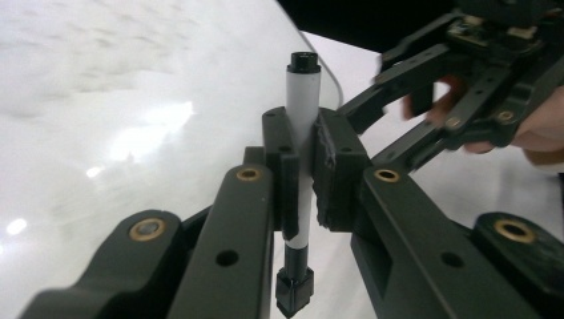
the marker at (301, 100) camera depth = 101 millimetres.
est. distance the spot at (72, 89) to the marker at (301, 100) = 156 millimetres.
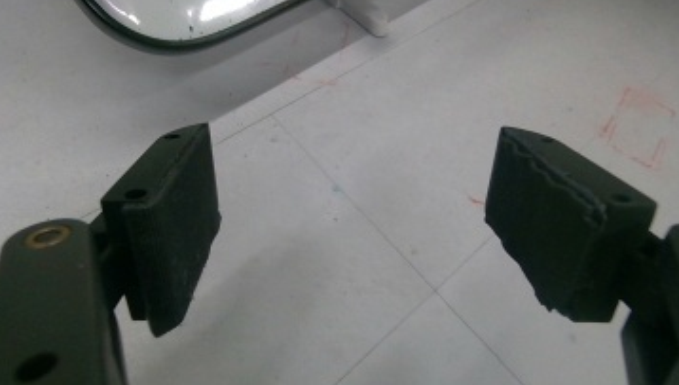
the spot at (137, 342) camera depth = 118 millimetres.
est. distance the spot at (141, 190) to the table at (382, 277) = 86 millimetres.
